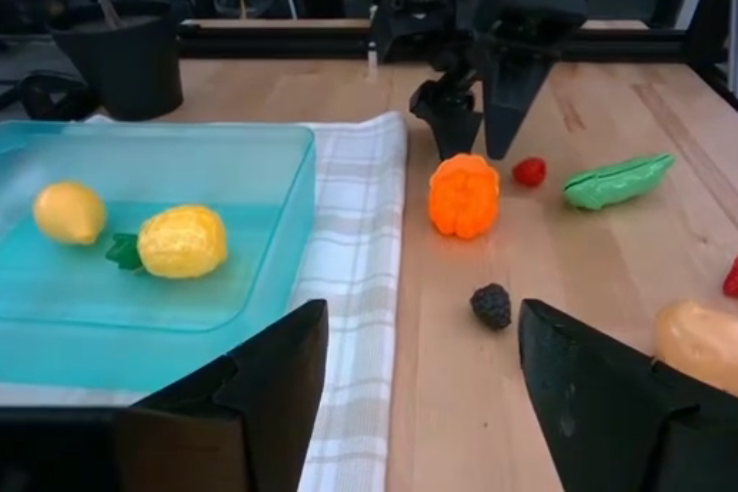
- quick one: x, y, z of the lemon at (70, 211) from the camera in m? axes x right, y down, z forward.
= (-0.215, -0.022, 0.314)
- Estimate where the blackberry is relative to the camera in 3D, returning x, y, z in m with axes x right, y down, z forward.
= (0.061, 0.034, 0.271)
